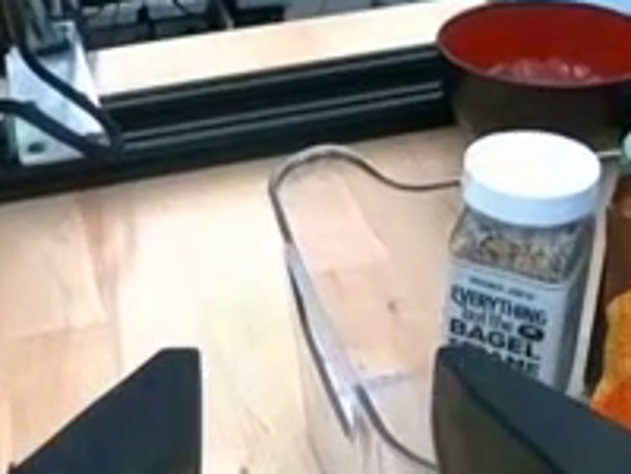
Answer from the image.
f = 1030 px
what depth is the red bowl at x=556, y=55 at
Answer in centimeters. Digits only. 57.5
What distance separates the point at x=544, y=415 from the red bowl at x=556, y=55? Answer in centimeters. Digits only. 51.2
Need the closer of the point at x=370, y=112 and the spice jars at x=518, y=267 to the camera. spice jars at x=518, y=267
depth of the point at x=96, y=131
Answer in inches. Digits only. 22.1
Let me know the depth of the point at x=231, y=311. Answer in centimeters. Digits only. 46.6
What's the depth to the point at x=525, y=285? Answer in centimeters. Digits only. 35.4
